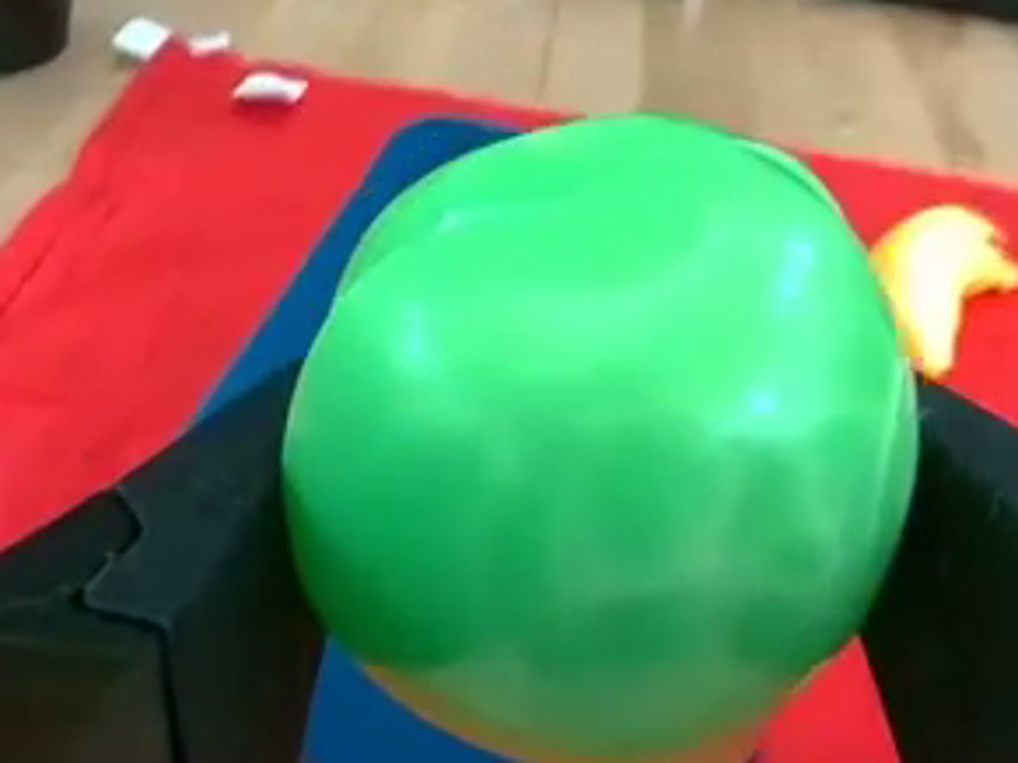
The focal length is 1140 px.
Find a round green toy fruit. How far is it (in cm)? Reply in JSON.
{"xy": [603, 442], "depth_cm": 7.0}
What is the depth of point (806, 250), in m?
0.079
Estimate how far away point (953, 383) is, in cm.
37.4
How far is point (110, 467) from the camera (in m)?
0.305
